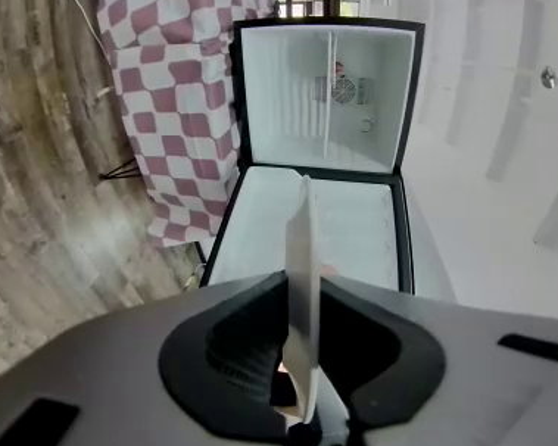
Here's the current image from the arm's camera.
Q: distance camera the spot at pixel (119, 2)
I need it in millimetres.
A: Around 316 millimetres.
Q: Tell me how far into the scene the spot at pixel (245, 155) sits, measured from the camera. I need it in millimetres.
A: It's about 649 millimetres away.
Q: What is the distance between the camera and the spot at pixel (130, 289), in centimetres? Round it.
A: Around 124 centimetres.
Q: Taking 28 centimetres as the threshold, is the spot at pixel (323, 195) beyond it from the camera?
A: Yes
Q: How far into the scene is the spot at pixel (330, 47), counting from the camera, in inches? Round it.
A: That's 16 inches.
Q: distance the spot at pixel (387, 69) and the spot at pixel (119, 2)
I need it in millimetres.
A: Close to 769 millimetres.
